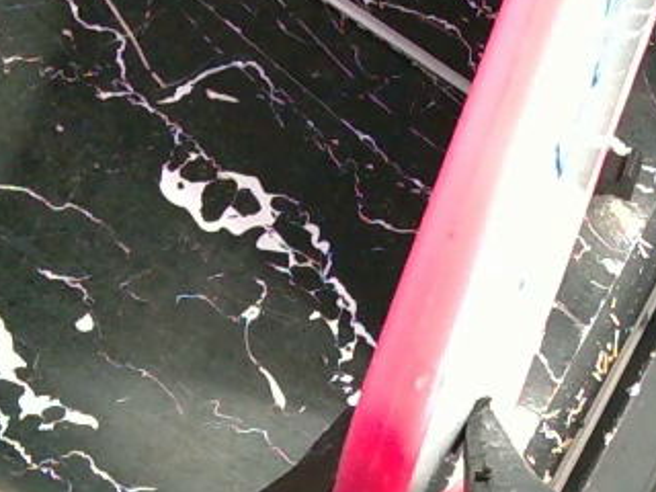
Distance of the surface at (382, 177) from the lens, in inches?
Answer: Roughly 12.6 in from the viewpoint.
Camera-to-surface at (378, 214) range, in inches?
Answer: It's 12.6 in away.
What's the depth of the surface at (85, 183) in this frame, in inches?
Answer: Approximately 10.9 in.
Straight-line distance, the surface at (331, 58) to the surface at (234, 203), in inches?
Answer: They're about 2.6 in apart.
